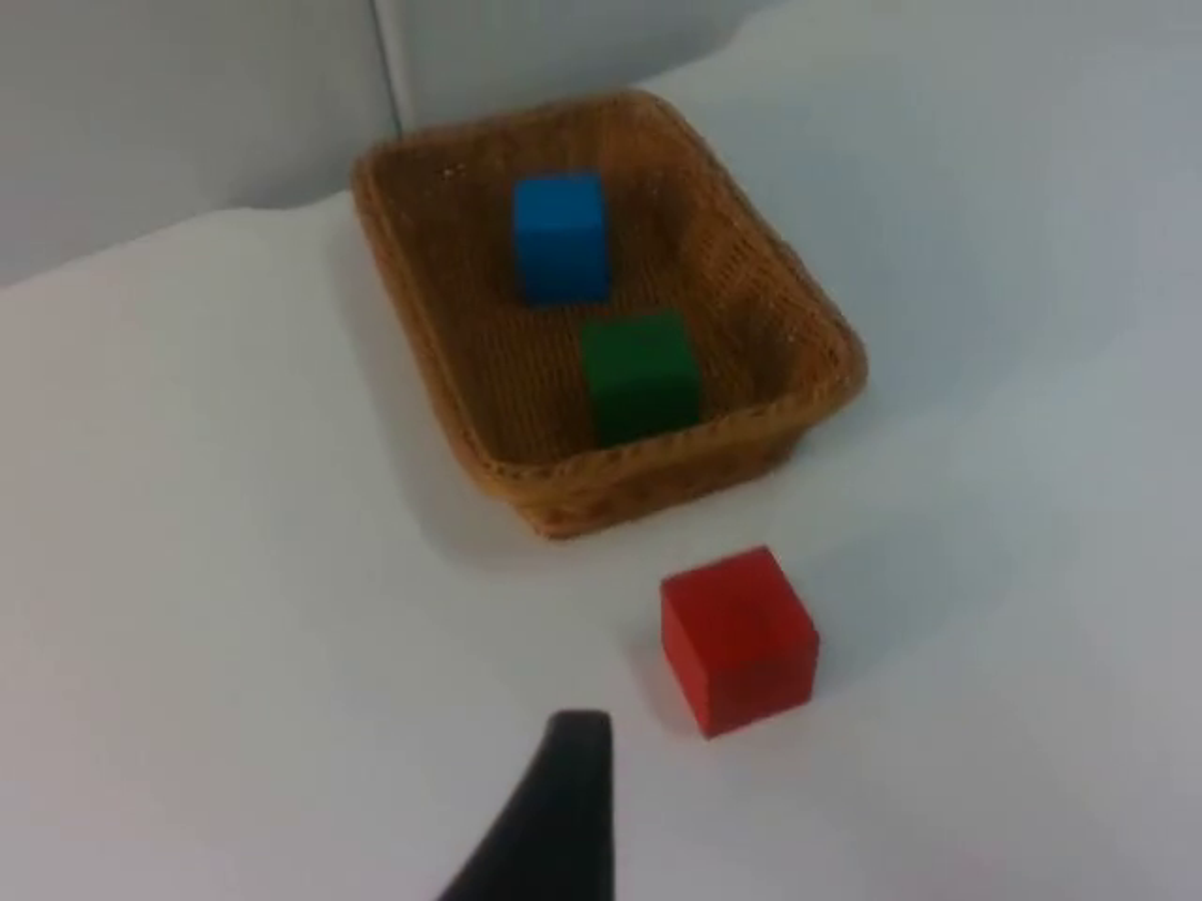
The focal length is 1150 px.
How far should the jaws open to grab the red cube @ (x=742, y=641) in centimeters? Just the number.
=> 6.4
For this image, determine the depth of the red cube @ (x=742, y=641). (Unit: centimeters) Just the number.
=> 44.9
